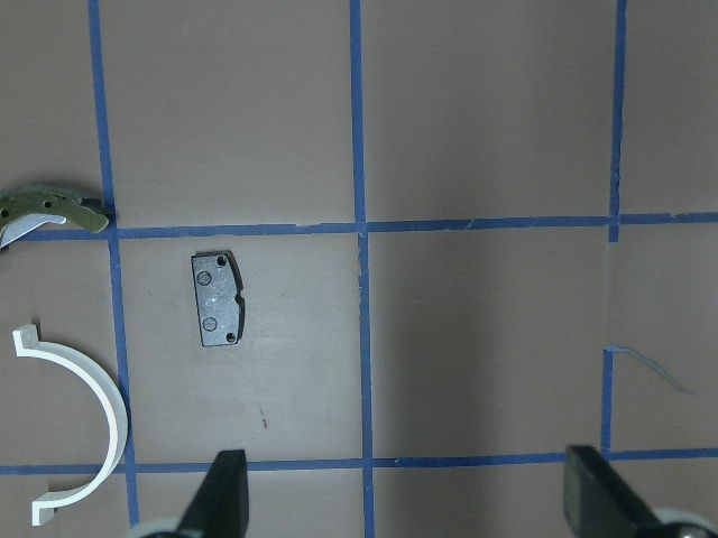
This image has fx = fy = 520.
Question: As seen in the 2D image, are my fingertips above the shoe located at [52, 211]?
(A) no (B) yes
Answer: A

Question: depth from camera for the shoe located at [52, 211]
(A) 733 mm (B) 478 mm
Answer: B

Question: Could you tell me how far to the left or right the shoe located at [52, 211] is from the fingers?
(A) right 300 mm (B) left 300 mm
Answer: B

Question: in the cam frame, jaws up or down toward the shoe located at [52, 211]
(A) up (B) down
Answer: A

